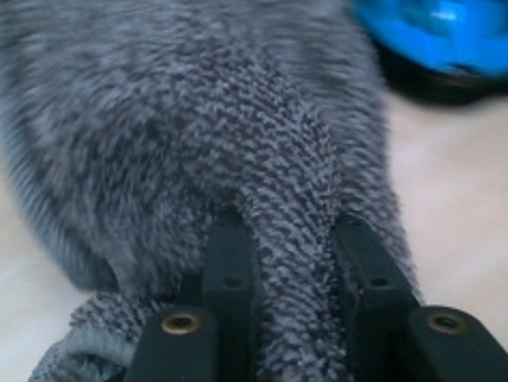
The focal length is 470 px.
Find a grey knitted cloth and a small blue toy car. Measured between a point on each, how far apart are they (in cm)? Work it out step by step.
Grey knitted cloth: pixel (185, 84), depth ≈ 10.1 cm
Small blue toy car: pixel (468, 22), depth ≈ 13.0 cm
Difference in the image plane ≈ 8.0 cm
Depth difference = 13.0 - 10.1 = 2.9 cm
Distance = √(difference in the image plane² + depth difference²) = √(8.0² + 2.9²) = 8.5 cm
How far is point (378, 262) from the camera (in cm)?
8.1
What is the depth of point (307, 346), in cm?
8.1
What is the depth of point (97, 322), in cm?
9.0
